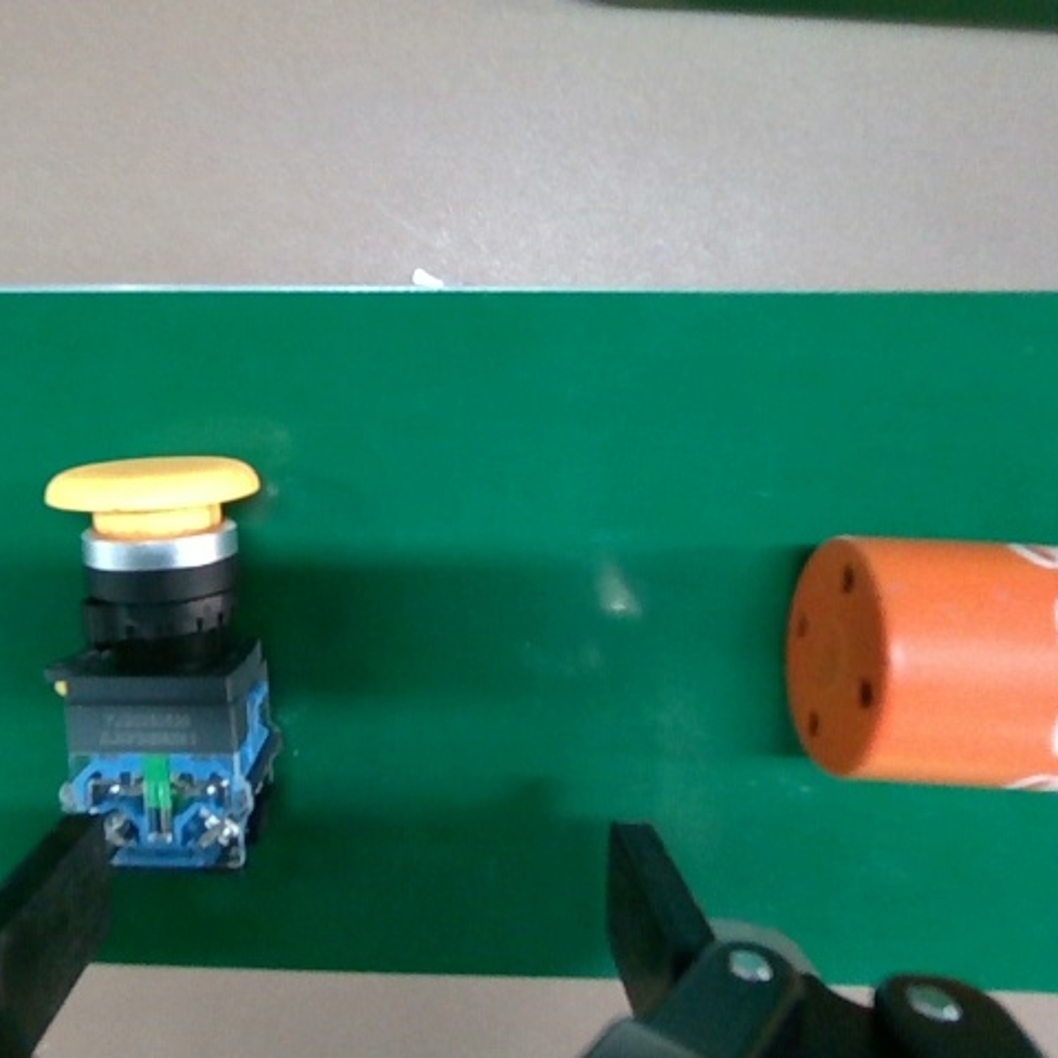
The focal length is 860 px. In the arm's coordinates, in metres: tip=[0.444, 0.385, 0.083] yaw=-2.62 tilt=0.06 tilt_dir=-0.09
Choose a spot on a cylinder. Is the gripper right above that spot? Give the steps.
Cylinder: pixel (948, 662)
Going straight down, the gripper lands at: (375, 804)
Offset right in the picture: about 0.096 m
Offset up in the picture: about 0.041 m
Picture right, in the arm's axes = (cos(yaw), sin(yaw)) = (cos(-2.62), sin(-2.62)) = (-0.867, -0.498)
Picture up, in the arm's axes = (-sin(yaw), cos(yaw)) = (0.498, -0.867)
Move = offset right * picture right + offset up * picture up = 0.096 * (-0.867, -0.498) + 0.041 * (0.498, -0.867) = (-0.063, -0.083) m
New position = tip + move = (0.444, 0.385) + (-0.063, -0.083) = (0.381, 0.302) m
Length of the move = sqrt((-0.063)^2 + (-0.083)^2) = 0.104 m
Lined up (within 0.02 m)? 0.104 >= 0.02, so no
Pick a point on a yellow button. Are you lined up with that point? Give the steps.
Yellow button: pixel (168, 497)
Going straight down, the gripper lands at: (375, 804)
Offset right in the picture: about -0.035 m
Offset up in the picture: about 0.067 m
Picture right, in the arm's axes = (cos(yaw), sin(yaw)) = (cos(-2.62), sin(-2.62)) = (-0.867, -0.498)
Picture up, in the arm's axes = (-sin(yaw), cos(yaw)) = (0.498, -0.867)
Move = offset right * picture right + offset up * picture up = -0.035 * (-0.867, -0.498) + 0.067 * (0.498, -0.867) = (0.064, -0.041) m
New position = tip + move = (0.444, 0.385) + (0.064, -0.041) = (0.508, 0.344) m
Length of the move = sqrt(0.064^2 + (-0.041)^2) = 0.076 m
Lined up (within 0.02 m)? 0.076 >= 0.02, so no
